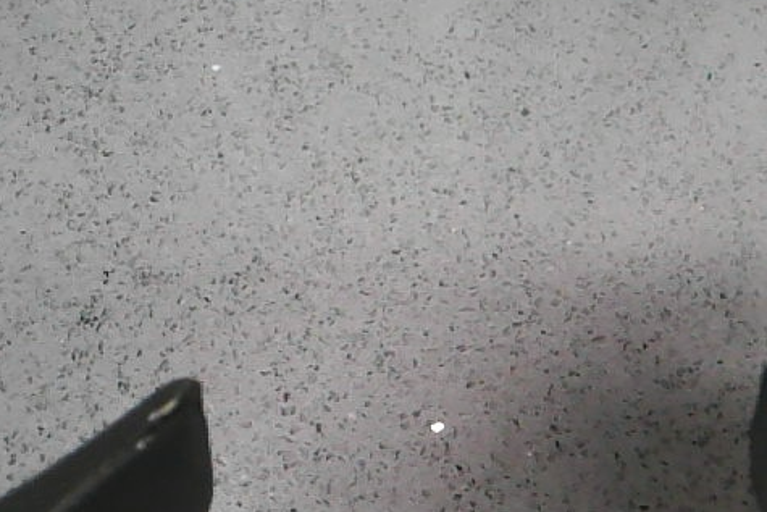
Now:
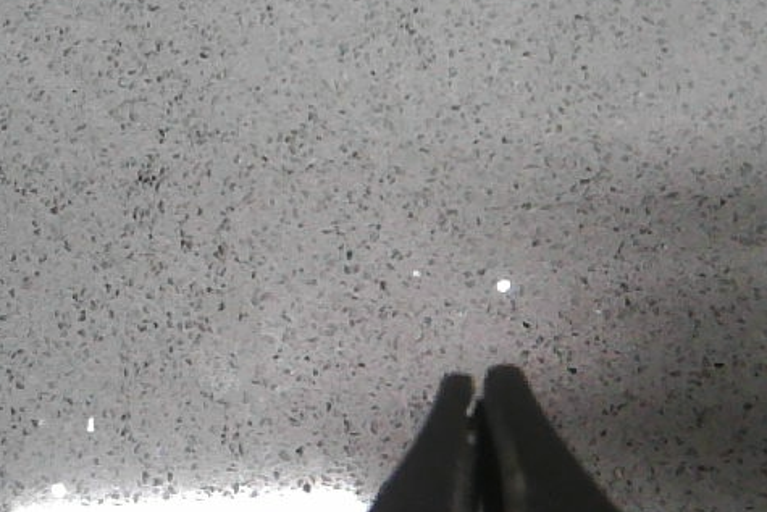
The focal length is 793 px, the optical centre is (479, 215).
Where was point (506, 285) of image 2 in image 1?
[440, 426]
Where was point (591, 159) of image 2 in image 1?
[523, 302]
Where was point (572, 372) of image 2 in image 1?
out of view
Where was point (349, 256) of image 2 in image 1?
[286, 397]
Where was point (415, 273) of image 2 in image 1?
[351, 415]
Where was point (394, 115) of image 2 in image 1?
[336, 258]
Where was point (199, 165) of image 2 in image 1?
[142, 306]
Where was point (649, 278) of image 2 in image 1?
[578, 420]
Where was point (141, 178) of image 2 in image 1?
[82, 319]
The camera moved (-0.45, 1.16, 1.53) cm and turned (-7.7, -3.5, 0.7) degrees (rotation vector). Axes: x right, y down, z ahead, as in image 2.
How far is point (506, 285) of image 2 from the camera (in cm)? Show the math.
Same point in image 1: (440, 426)
Lens distortion: small
With the camera's turn undone = (440, 426) rotated by (7.7, 3.5, -0.7) degrees = (491, 315)
Parallax in y = 315 − 285 = 30 px
Pixels from centre = 315 − 215 = 100 px
Depth = (focal length × move down − pixels from centre × move ahead) ÷ parallax = (793 × 1.16 − 100 × 1.53) ÷ 30 = (919.88 − 153) ÷ 30 = 766.88 ÷ 30 = 25.6 cm
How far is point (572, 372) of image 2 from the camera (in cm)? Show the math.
Same point in image 1: out of view, so can't triangulate
Depth ≈ 24.7 cm
